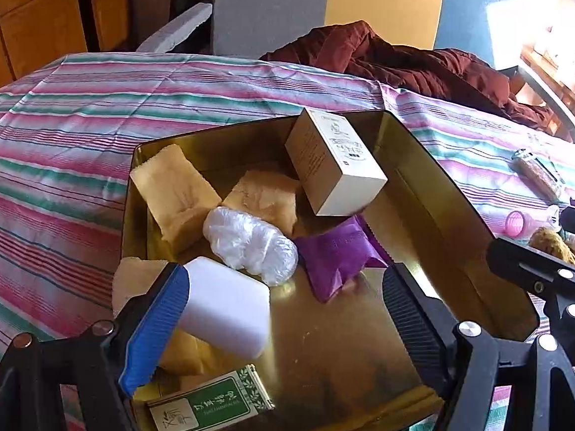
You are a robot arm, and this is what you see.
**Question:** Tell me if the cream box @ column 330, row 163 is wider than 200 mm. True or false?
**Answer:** false

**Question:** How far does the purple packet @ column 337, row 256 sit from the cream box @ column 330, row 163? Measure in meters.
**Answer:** 0.077 m

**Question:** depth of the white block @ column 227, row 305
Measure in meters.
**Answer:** 0.154 m

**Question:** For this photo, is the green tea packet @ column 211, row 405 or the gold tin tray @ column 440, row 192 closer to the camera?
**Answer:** the green tea packet

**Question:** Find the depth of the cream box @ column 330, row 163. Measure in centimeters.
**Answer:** 24.9 cm

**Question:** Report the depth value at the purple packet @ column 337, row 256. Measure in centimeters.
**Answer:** 22.1 cm

